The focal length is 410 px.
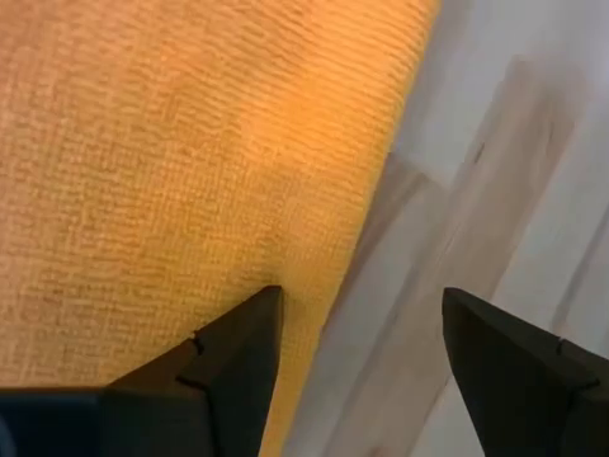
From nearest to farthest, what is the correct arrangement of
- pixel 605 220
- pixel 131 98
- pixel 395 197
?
pixel 131 98
pixel 395 197
pixel 605 220

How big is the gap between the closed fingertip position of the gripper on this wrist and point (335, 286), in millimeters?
10

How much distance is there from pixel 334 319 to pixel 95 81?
0.085m

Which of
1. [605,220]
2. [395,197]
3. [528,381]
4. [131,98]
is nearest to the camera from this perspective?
[528,381]

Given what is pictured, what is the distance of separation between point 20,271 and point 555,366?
0.332ft

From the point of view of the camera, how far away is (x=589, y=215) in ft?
0.542

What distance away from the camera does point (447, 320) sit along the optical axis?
99 millimetres

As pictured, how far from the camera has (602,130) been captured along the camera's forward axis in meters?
0.155

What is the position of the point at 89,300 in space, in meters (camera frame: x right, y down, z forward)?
(-0.047, 0.016, 0.093)

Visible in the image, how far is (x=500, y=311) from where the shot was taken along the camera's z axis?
0.086 metres

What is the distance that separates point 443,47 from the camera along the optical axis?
116 millimetres

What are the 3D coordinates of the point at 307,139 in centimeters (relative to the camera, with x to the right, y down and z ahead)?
(0.1, -2.2, 10.1)

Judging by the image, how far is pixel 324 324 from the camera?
11.7 centimetres

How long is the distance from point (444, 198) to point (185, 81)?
0.274 ft

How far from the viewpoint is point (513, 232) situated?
5.79 inches

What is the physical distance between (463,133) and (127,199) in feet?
0.320

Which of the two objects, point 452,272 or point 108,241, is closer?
point 108,241

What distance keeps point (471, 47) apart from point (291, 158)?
0.219 feet

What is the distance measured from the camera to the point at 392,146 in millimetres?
116

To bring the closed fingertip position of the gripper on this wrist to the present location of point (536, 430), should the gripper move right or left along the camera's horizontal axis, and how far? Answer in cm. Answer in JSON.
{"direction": "right", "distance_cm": 2.2}

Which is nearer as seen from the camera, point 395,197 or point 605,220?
point 395,197

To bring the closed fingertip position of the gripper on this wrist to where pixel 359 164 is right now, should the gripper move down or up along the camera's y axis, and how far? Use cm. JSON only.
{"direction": "up", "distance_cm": 3.7}

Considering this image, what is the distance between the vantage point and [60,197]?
0.086 meters

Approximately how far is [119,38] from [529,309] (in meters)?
0.167

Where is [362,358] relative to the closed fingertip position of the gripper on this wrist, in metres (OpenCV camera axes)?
(0.003, 0.021, 0.022)

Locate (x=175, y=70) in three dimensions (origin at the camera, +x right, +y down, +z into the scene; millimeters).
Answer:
(-27, -33, 88)
